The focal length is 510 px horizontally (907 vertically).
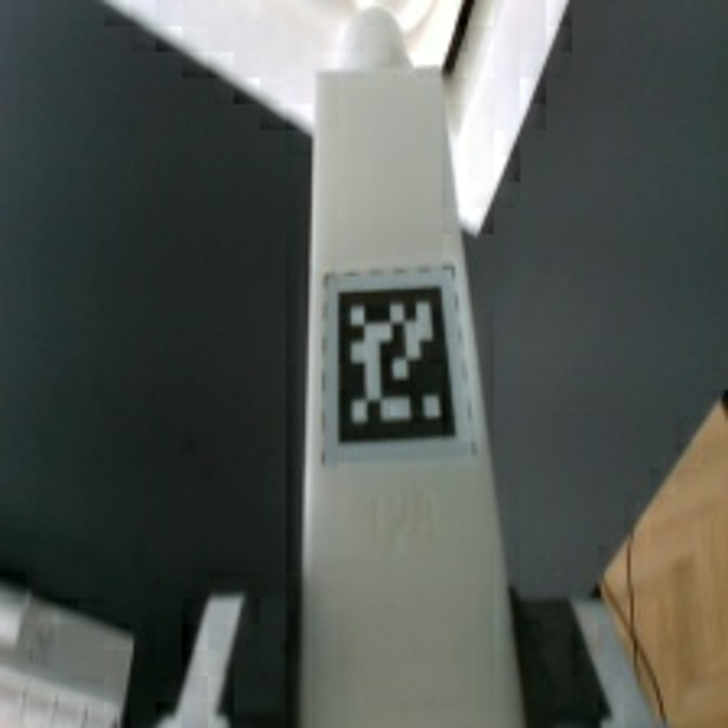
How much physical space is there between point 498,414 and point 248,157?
0.508 feet

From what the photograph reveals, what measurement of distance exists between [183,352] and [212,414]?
28 millimetres

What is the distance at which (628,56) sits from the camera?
0.693 ft

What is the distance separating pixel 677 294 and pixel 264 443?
0.221 m

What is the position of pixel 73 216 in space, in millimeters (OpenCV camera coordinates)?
(-137, -37, 239)

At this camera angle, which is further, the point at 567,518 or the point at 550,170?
the point at 567,518

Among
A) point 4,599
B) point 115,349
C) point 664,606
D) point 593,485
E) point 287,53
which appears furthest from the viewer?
point 664,606

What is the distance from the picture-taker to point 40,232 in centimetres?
24.2

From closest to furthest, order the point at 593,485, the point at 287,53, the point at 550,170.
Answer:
the point at 287,53 → the point at 550,170 → the point at 593,485

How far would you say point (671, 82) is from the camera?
21.5 cm

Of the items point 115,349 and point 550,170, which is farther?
point 115,349

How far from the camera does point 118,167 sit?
229mm

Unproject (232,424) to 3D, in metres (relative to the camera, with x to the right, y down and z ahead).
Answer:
(-0.077, 0.021, 0.289)

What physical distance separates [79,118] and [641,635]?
2106 millimetres

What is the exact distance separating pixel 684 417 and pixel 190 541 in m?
0.296

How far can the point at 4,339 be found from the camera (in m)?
0.267

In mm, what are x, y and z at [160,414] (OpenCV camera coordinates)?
(-116, 18, 286)

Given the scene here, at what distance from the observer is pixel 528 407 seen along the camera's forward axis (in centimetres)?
28.5

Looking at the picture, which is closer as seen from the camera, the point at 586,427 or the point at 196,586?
the point at 586,427

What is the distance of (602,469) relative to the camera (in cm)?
30.3

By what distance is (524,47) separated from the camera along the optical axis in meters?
0.178

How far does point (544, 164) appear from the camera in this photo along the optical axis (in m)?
0.229

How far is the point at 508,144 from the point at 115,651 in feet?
1.082
